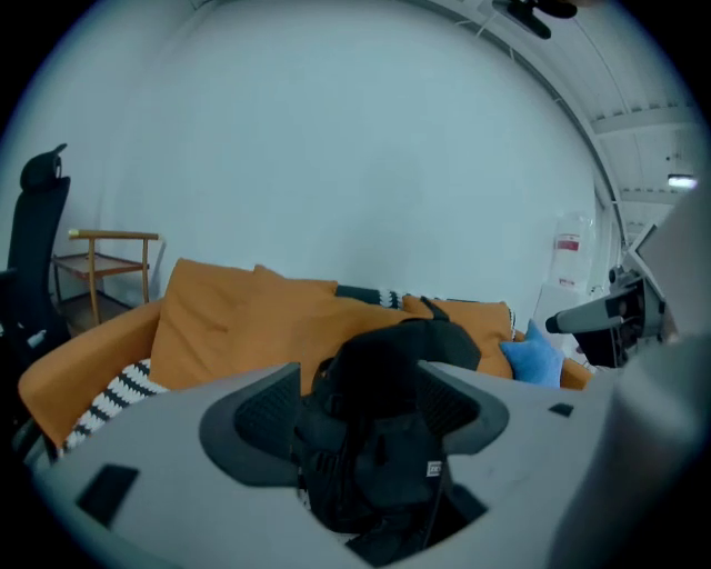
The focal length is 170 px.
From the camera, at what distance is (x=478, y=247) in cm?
62.3

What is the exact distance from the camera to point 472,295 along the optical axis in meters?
0.674

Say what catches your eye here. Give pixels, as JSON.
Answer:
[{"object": "backpack", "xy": [382, 433]}]

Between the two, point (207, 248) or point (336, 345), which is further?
point (207, 248)

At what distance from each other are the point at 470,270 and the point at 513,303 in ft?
1.416

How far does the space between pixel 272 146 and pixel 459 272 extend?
2.799 feet

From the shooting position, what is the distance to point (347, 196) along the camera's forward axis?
51.7cm

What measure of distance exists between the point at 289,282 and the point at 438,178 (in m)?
0.628

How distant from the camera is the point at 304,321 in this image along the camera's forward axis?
0.980 feet

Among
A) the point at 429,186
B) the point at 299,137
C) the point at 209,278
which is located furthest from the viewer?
the point at 429,186

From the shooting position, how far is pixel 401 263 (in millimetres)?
596

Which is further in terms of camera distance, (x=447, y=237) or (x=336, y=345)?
(x=447, y=237)

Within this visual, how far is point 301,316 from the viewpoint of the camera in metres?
0.303

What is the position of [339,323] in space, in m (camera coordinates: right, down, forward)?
(-0.037, 0.079, 0.318)

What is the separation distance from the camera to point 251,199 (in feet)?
1.562

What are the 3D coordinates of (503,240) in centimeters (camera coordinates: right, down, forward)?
(68.7, -20.3, 63.3)

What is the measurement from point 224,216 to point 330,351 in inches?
23.02

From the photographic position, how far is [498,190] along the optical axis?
574 millimetres
